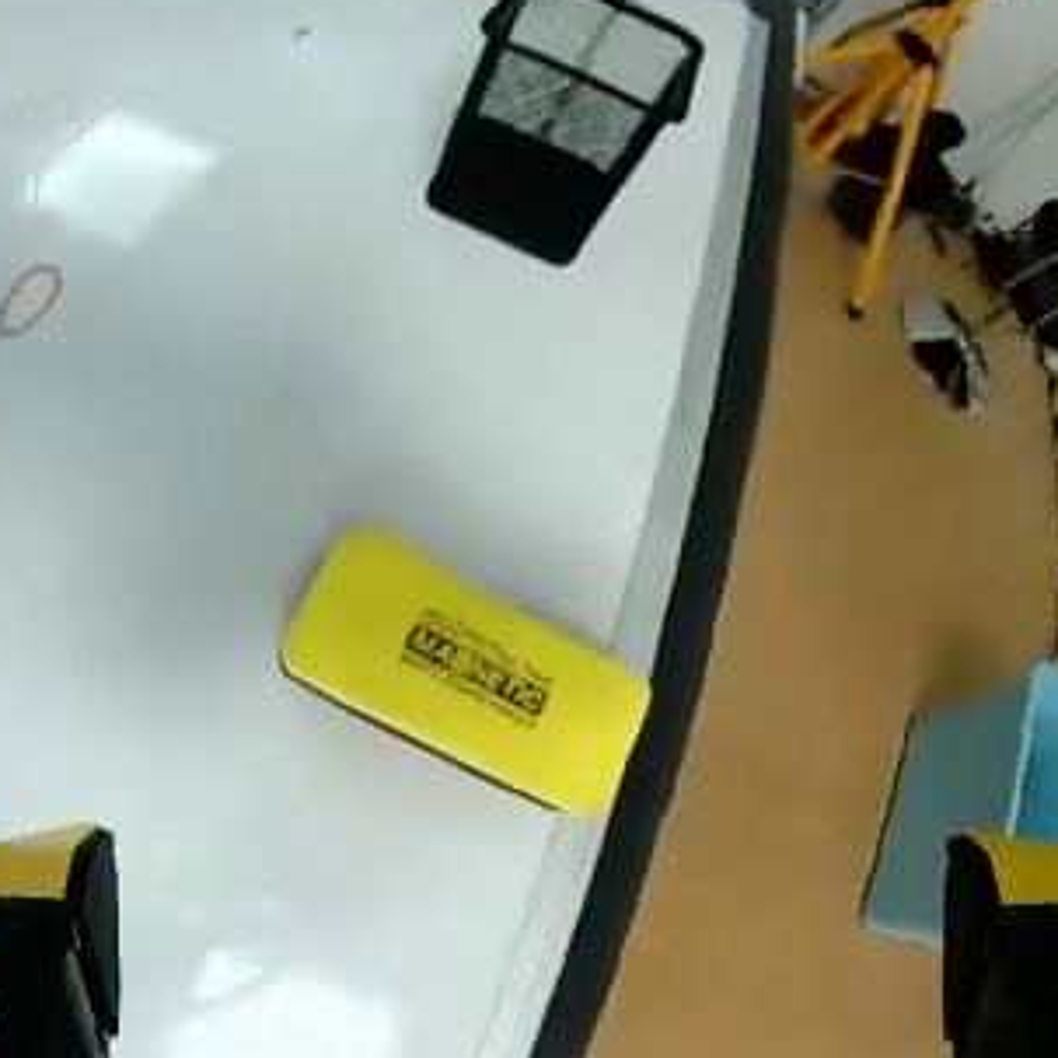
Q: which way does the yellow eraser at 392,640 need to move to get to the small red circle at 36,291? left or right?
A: Left
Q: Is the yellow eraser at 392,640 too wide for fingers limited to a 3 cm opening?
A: Yep
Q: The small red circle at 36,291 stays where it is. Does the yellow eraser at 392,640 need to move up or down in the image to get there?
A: Up
